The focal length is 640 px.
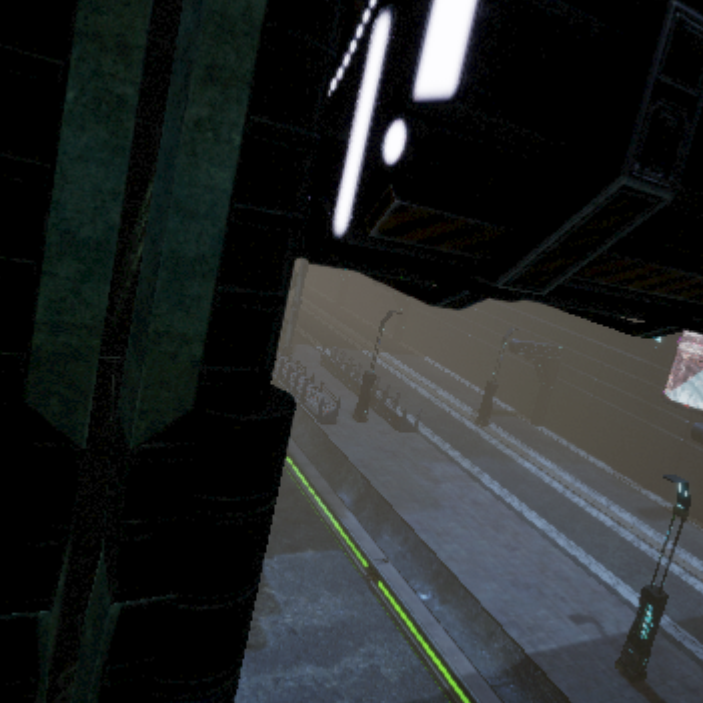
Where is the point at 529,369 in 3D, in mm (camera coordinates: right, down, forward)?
(11104, 1074, 38443)

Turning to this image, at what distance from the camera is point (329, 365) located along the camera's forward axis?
39.4 m

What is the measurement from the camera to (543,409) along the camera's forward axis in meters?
36.7

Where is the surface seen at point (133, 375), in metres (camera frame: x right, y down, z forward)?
(-0.65, 0.07, 2.05)

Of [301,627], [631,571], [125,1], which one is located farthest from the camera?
[631,571]

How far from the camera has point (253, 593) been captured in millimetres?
2334

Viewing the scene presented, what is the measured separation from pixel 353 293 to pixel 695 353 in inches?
1479

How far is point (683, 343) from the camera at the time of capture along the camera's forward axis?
29.1m

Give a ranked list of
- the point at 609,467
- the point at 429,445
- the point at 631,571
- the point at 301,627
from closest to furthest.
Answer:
the point at 301,627
the point at 631,571
the point at 429,445
the point at 609,467

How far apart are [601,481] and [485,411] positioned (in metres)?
7.16

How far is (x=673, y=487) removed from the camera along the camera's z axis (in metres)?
29.1

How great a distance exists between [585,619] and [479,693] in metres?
4.94

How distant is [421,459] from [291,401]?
26.8 meters

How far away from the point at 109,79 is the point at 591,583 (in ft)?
73.9

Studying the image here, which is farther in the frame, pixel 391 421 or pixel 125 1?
pixel 391 421

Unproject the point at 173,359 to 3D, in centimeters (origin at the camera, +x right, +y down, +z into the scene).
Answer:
(-51, 2, 195)

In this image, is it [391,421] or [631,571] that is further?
[391,421]

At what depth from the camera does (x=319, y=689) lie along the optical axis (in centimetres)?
1596

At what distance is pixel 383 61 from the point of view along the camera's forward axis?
208cm

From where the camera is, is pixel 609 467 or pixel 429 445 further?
pixel 609 467

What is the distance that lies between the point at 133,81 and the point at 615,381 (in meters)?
34.0

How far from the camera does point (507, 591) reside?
63.7 ft

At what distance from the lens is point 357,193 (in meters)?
2.18
